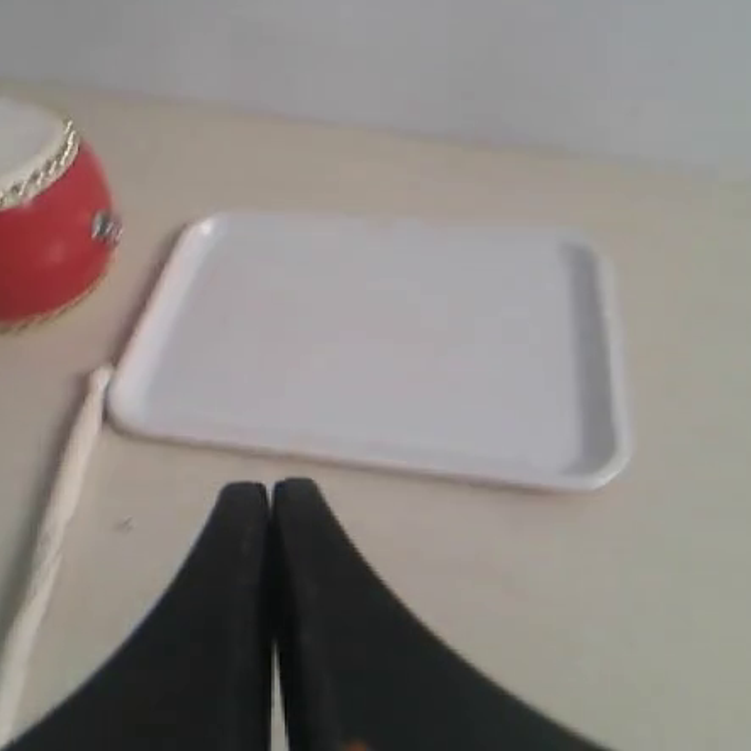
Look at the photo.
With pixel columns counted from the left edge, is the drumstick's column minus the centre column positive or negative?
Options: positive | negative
negative

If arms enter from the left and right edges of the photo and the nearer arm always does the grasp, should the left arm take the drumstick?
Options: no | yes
yes

